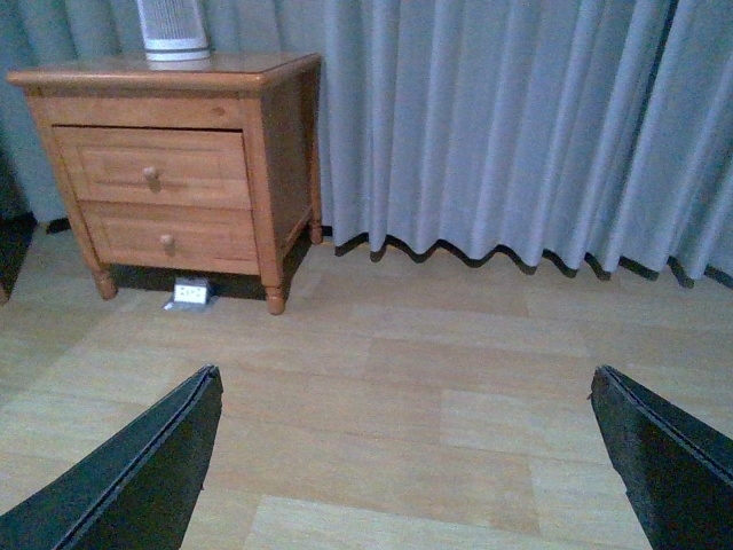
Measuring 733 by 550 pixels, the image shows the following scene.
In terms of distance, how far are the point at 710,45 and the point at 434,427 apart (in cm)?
89.7

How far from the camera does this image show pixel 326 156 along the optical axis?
1.146 m

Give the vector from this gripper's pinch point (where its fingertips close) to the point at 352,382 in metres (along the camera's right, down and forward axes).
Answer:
(-0.036, 0.171, 0.769)

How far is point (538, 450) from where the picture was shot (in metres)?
0.732

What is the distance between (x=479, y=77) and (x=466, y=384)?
646 millimetres

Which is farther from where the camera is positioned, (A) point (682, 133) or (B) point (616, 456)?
(A) point (682, 133)

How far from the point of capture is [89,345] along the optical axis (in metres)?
0.966

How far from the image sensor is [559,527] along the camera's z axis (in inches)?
24.51

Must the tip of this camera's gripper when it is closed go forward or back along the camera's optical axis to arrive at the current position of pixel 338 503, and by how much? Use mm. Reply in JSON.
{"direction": "forward", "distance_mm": 556}

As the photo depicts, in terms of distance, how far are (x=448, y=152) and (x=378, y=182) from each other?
0.591ft

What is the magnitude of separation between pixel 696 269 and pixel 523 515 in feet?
2.709

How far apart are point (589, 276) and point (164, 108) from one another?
104.5 centimetres

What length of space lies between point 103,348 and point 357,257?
0.656m

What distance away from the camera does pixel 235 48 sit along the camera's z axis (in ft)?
3.327

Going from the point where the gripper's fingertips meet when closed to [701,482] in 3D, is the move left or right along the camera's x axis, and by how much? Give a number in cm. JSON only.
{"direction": "right", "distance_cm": 4.6}

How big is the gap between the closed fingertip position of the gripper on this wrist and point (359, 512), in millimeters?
625

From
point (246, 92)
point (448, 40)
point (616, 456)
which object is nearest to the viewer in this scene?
point (616, 456)

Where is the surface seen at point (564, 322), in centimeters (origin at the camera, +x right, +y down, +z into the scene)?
(44.2, 9.4, 101.9)

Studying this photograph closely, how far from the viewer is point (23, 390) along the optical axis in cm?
85.5

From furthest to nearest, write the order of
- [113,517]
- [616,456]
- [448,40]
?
1. [448,40]
2. [616,456]
3. [113,517]

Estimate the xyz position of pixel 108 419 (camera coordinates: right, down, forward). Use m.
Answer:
(-0.451, 0.243, 0.789)

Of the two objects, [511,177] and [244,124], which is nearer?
[244,124]

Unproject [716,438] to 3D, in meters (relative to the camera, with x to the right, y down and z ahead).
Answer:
(0.058, 0.026, 0.075)

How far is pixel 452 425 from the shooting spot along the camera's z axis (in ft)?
2.549

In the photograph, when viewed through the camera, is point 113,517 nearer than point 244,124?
Yes

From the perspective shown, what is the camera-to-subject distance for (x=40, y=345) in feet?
3.177

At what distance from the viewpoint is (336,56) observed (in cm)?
96.4
